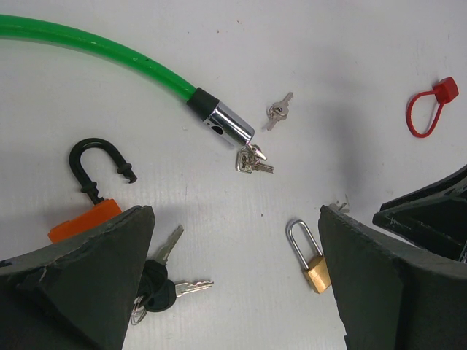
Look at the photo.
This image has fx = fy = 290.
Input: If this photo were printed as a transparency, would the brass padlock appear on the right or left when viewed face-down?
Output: left
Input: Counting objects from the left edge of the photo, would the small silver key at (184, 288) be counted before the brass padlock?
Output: yes
